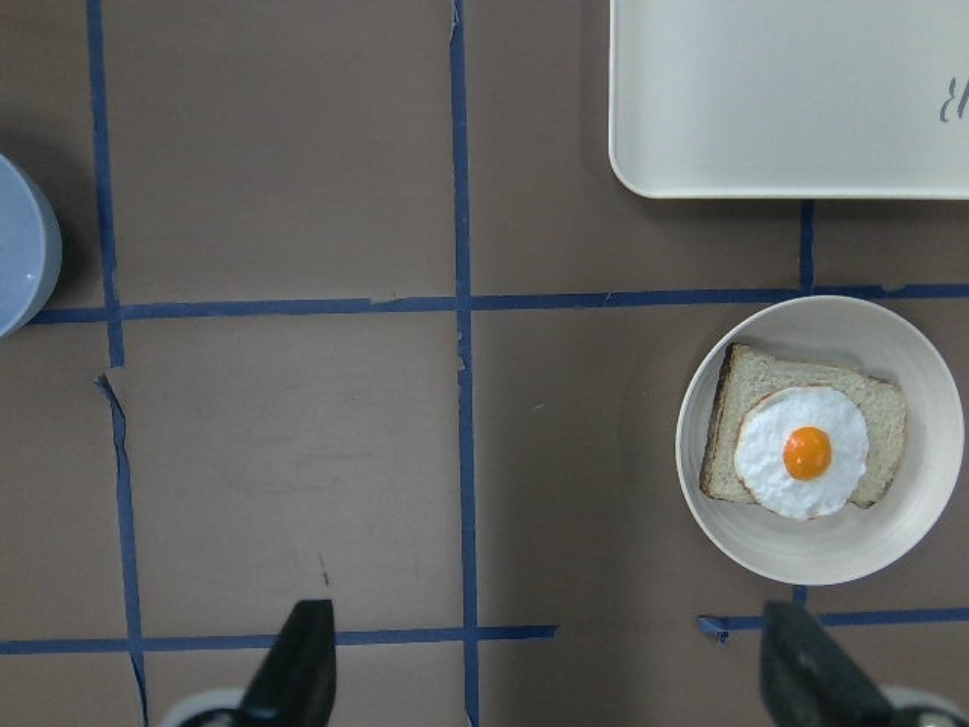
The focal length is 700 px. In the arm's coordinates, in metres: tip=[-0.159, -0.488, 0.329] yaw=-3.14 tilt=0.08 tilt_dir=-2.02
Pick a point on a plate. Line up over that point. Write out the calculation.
Plate: pixel (842, 546)
Going straight down, the gripper lands at: (494, 427)
Offset right in the image ≈ 0.245 m
Offset up in the image ≈ -0.087 m
Image right, in the arm's axes = (cos(yaw), sin(yaw)) = (cos(-3.14), sin(-3.14)) = (-1.000, -0.002)
Image up, in the arm's axes = (-sin(yaw), cos(yaw)) = (0.002, -1.000)
Move = offset right × image right + offset up × image up = 0.245 × (-1.000, -0.002) + (-0.087) × (0.002, -1.000) = (-0.245, 0.087) m
New position = tip + move = (-0.159, -0.488) + (-0.245, 0.087) = (-0.404, -0.401) m
Length of the move = √((-0.245)² + 0.087²) = 0.260 m
Lined up already (within 0.02 m)? 0.260 ≥ 0.02, so no
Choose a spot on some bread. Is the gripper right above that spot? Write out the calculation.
Bread: pixel (751, 374)
Going straight down, the gripper lands at: (494, 427)
Offset right in the image ≈ 0.174 m
Offset up in the image ≈ 0.036 m
Image right, in the arm's axes = (cos(yaw), sin(yaw)) = (cos(-3.14), sin(-3.14)) = (-1.000, -0.002)
Image up, in the arm's axes = (-sin(yaw), cos(yaw)) = (0.002, -1.000)
Move = offset right × image right + offset up × image up = 0.174 × (-1.000, -0.002) + 0.036 × (0.002, -1.000) = (-0.174, -0.036) m
New position = tip + move = (-0.159, -0.488) + (-0.174, -0.036) = (-0.333, -0.524) m
Length of the move = √((-0.174)² + (-0.036)²) = 0.178 m
Lined up (within 0.02 m)? 0.178 ≥ 0.02, so no
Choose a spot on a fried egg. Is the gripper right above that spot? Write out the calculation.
Fried egg: pixel (803, 446)
Going straight down, the gripper lands at: (494, 427)
Offset right in the image ≈ 0.205 m
Offset up in the image ≈ -0.012 m
Image right, in the arm's axes = (cos(yaw), sin(yaw)) = (cos(-3.14), sin(-3.14)) = (-1.000, -0.002)
Image up, in the arm's axes = (-sin(yaw), cos(yaw)) = (0.002, -1.000)
Move = offset right × image right + offset up × image up = 0.205 × (-1.000, -0.002) + (-0.012) × (0.002, -1.000) = (-0.205, 0.012) m
New position = tip + move = (-0.159, -0.488) + (-0.205, 0.012) = (-0.364, -0.476) m
Length of the move = √((-0.205)² + 0.012²) = 0.205 m
Lined up (within 0.02 m)? 0.205 ≥ 0.02, so no
